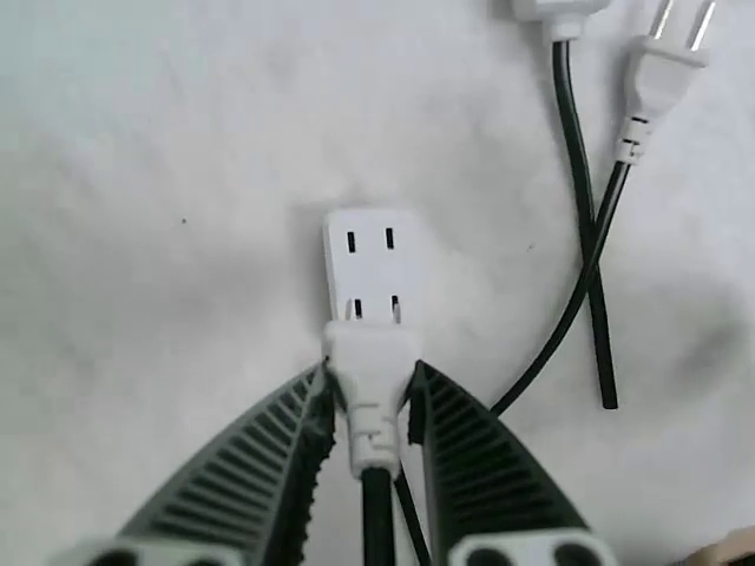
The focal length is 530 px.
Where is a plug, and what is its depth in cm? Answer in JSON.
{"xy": [662, 71], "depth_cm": 16.1}
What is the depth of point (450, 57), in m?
0.164
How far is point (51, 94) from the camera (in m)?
0.165
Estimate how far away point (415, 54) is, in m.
0.164
